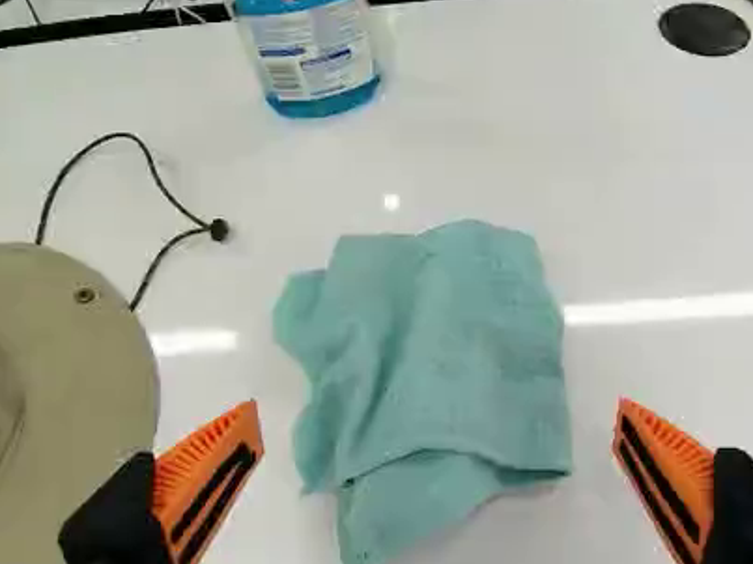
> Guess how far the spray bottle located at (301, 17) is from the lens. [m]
0.345
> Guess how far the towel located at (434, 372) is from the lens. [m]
0.250
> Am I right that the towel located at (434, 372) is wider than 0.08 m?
yes
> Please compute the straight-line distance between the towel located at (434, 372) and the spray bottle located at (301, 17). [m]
0.298
